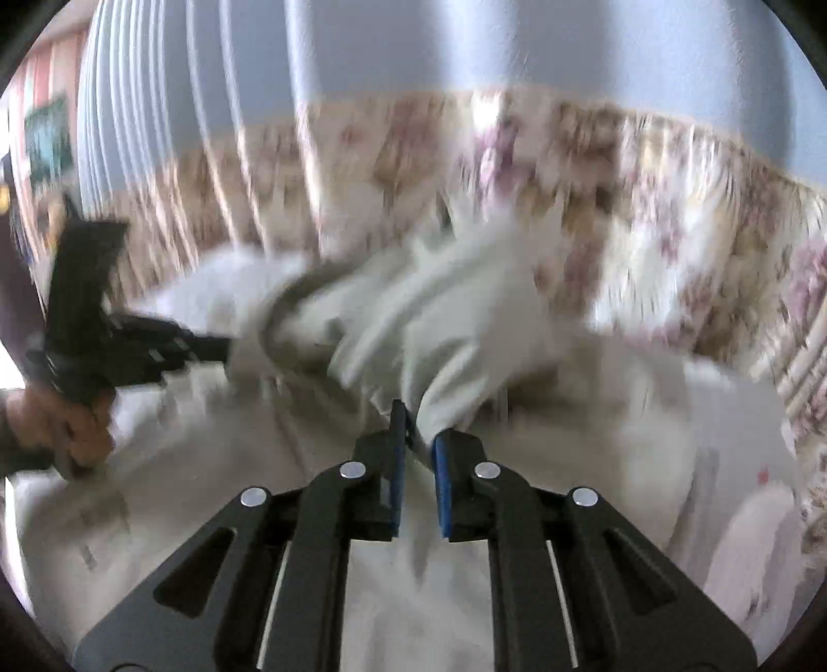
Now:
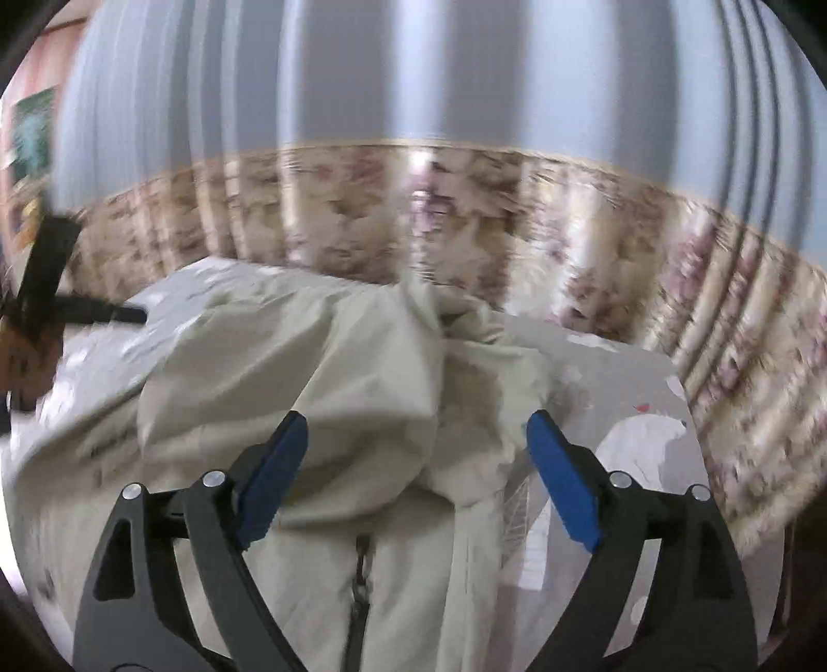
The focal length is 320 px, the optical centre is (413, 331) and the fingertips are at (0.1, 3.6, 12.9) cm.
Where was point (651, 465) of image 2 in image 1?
[760, 559]
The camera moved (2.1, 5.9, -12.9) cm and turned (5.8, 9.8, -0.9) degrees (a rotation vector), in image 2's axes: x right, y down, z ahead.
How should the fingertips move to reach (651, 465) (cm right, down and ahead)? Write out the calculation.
Match in image 1: (760, 559)
Lens distortion: too large to triangulate
Depth by eye ≈ 22.6 cm
Right of the camera ≈ 23.1 cm
Down from the camera ≈ 13.0 cm
Offset = (right, down, depth) - fingertips = (23.1, 13.0, 22.6) - (0.1, 3.6, 12.9) = (23.0, 9.4, 9.7) cm
If I closed now, would that point be between the fingertips? no
